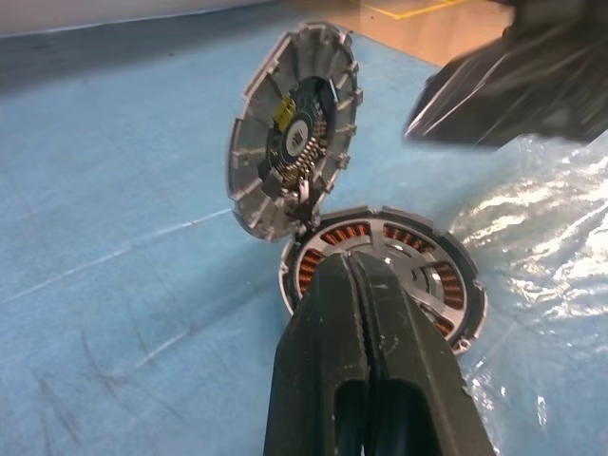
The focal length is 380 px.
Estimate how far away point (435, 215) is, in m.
0.248
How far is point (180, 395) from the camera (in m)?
0.160
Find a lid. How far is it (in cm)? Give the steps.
Pixel: (294, 127)
Endpoints: (266, 238), (320, 23)
Size in the image = √((320 − 266)² + (238 − 23)²) = 222 px
Physical size ≈ 8.9 cm
Depth = focal length × physical size / size in the image = 380 × 8.9 / 222 = 15.2 cm
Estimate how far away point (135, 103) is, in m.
0.351
